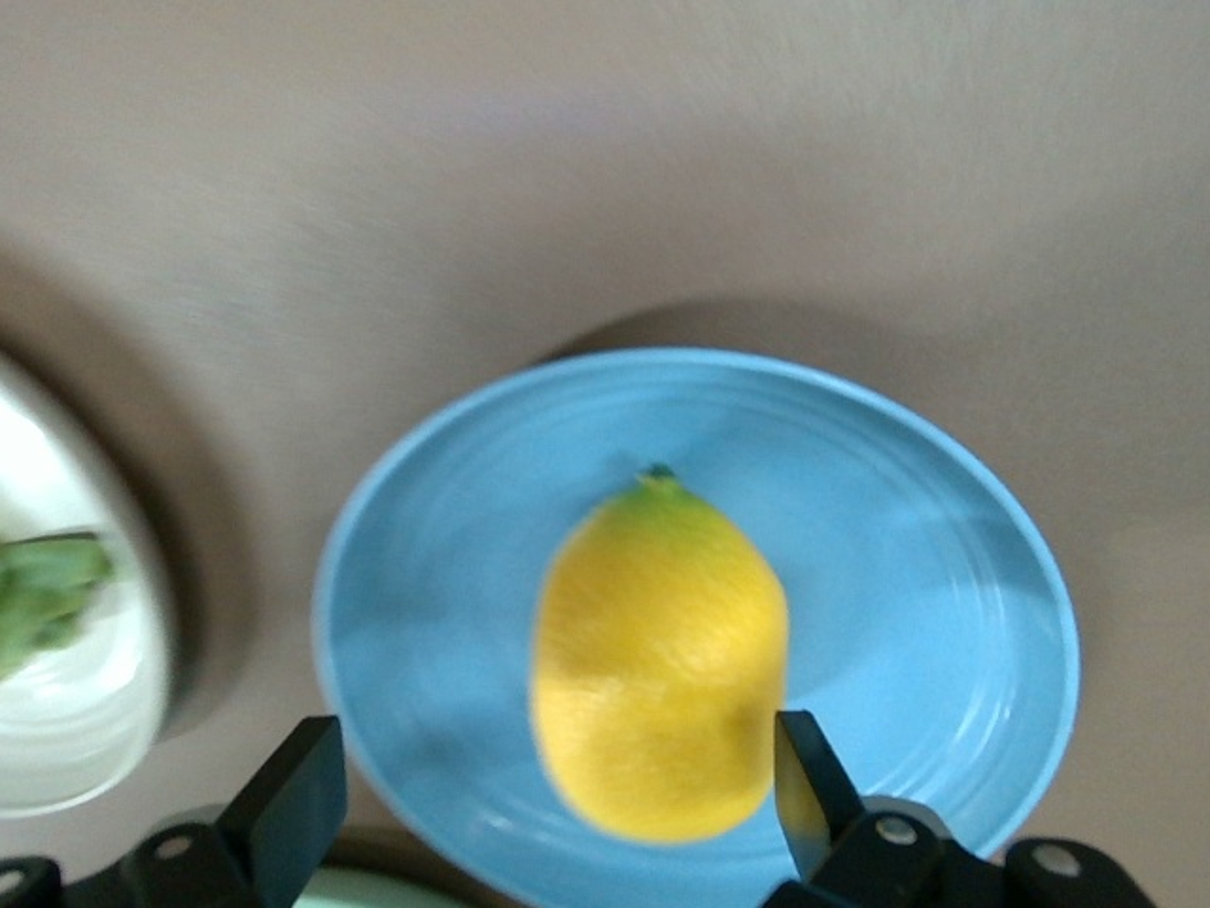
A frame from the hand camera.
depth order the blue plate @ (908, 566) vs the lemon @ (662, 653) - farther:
The blue plate.
